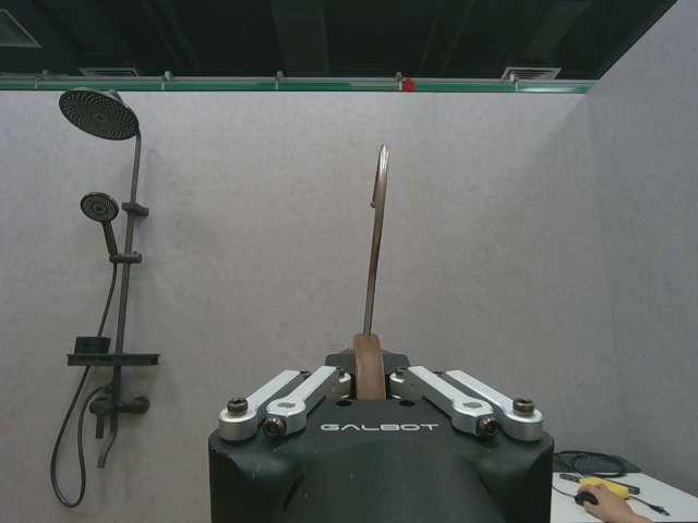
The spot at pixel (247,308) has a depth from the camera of one hundred sixty centimetres.
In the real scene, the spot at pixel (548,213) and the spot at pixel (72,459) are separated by one hundred ninety-nine centimetres, point to point.
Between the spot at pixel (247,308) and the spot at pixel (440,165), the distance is ninety-five centimetres.
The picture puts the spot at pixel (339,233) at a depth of one hundred sixty-six centimetres.
